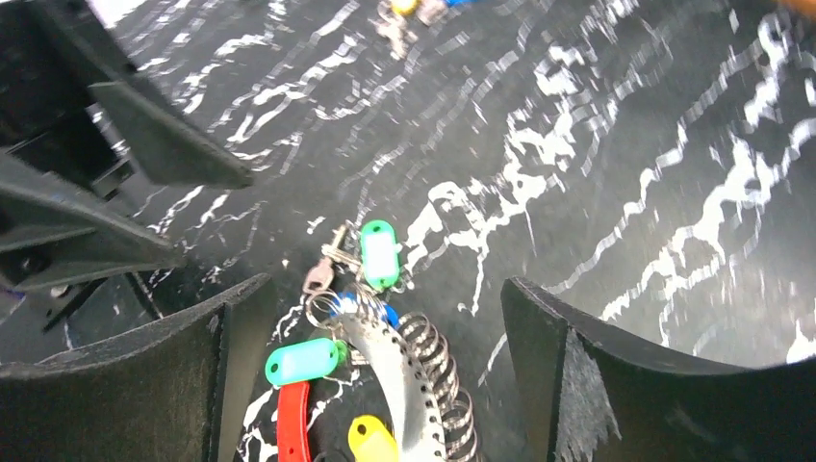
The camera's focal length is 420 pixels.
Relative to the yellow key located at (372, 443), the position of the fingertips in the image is higher.
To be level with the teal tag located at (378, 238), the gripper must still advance 10 centimeters.
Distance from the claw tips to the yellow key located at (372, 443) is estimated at 12 centimeters.
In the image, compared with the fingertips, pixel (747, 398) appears lower.
